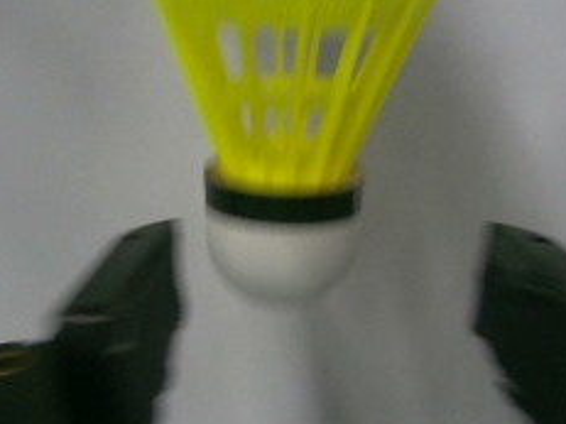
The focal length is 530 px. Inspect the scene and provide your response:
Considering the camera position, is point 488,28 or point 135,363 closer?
point 135,363

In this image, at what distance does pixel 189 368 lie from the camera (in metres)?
0.168

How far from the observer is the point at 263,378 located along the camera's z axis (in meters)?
0.166

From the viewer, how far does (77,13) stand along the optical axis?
0.722 ft

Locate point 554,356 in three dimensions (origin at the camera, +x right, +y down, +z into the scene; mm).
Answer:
(37, 20, 72)

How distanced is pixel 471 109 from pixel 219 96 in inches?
5.51

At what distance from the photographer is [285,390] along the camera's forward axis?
164mm

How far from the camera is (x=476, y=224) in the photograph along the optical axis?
0.179 metres

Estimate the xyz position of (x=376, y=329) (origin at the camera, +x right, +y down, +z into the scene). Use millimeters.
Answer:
(30, 38, 169)

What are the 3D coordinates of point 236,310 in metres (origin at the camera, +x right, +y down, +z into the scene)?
(-0.015, 0.032, 0.174)

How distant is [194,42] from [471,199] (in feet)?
0.433

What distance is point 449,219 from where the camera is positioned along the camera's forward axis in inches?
7.08

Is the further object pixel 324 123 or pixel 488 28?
pixel 488 28

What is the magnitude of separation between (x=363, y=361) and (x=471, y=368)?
0.033 metres

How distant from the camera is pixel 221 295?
0.577 ft

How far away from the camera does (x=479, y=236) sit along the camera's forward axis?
0.581 ft

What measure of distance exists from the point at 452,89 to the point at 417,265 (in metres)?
0.068

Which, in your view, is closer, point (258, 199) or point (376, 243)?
point (258, 199)

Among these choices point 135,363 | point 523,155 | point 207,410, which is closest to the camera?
point 135,363

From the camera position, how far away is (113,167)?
195 millimetres

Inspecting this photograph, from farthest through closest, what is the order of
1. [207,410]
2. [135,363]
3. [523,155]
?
[523,155] → [207,410] → [135,363]

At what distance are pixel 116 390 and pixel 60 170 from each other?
148mm

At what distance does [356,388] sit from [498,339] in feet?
0.278
